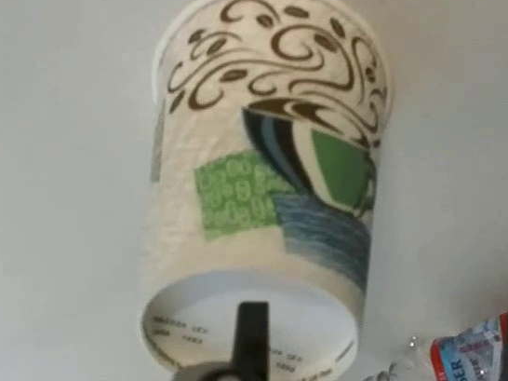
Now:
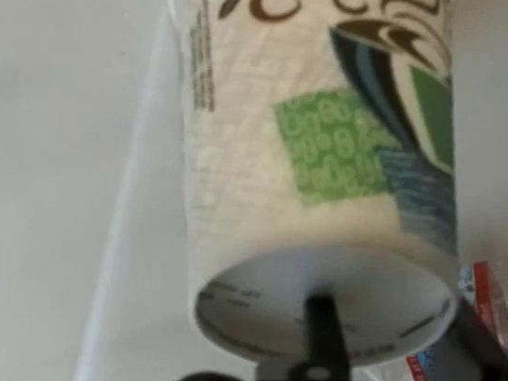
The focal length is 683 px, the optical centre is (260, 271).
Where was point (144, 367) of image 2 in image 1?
out of view
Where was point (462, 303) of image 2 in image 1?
moved
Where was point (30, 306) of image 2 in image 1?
out of view
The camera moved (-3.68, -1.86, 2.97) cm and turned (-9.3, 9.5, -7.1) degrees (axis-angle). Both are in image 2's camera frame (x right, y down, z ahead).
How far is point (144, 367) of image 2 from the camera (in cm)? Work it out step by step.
In image 1: out of view, so can't triangulate
Depth by eye ~ 46.2 cm
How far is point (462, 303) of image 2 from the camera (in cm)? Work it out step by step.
In image 1: it moved, so can't triangulate
Depth by eye ~ 15.9 cm
